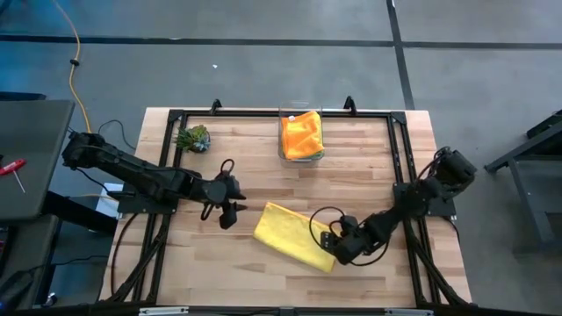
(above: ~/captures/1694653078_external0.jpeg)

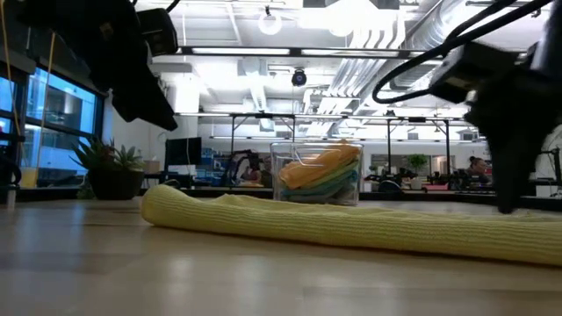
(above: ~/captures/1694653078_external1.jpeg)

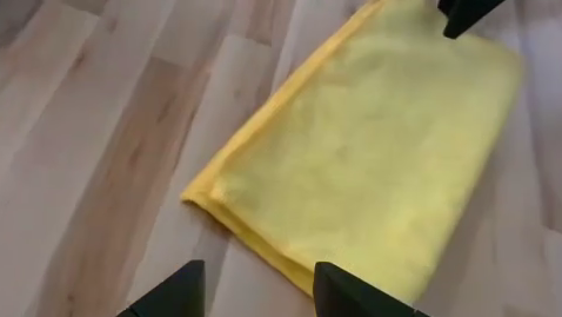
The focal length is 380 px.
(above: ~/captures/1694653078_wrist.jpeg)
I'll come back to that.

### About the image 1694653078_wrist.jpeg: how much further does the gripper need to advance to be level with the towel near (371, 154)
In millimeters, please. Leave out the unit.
173

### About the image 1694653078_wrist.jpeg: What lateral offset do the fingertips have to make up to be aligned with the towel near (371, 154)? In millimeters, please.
right by 88

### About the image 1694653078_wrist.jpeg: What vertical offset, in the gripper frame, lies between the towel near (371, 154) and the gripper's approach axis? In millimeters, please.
up by 4

